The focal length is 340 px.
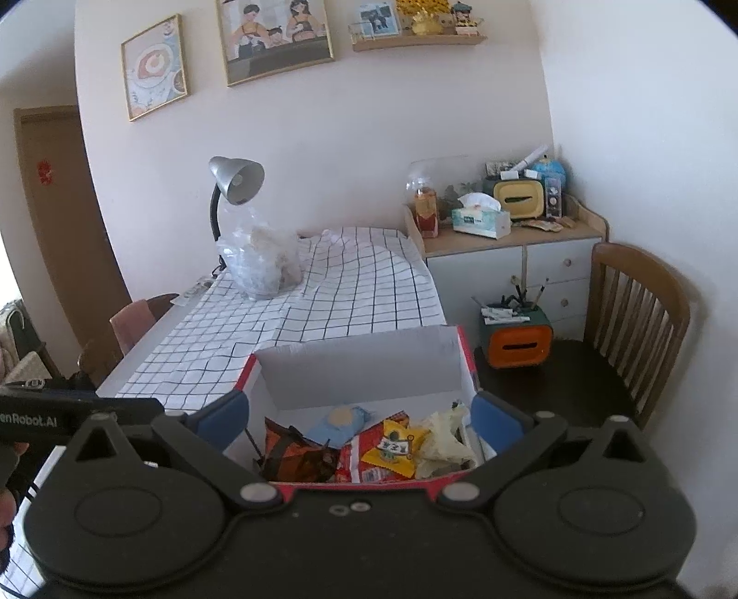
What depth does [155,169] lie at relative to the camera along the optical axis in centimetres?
108.7

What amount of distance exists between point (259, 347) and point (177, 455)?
62.6cm

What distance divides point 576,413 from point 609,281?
424mm

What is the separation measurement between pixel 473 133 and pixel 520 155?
0.196 metres

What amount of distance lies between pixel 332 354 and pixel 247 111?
3.343ft

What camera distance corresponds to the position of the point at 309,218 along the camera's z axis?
3.936 ft

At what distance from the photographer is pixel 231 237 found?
87.5cm

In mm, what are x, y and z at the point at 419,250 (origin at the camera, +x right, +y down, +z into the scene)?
(162, -182, 954)

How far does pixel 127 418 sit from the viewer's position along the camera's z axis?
150 millimetres

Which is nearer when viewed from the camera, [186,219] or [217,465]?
[217,465]

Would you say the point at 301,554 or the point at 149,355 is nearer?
the point at 301,554

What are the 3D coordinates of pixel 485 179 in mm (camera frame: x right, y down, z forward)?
(424, -467, 1064)

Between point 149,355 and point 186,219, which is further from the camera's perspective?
point 186,219

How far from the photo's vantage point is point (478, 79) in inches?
37.36

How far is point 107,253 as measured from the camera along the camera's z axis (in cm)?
217.3

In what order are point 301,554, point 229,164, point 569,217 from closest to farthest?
point 301,554
point 229,164
point 569,217

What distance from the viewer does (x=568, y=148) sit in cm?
95.4

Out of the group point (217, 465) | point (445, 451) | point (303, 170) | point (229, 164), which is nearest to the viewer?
point (217, 465)

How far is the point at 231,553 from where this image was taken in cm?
4.0

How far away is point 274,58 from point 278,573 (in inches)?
50.86

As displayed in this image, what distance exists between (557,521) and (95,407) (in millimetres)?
179

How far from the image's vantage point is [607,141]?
72.6 cm

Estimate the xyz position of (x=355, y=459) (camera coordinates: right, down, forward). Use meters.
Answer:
(-0.007, 0.157, 0.348)
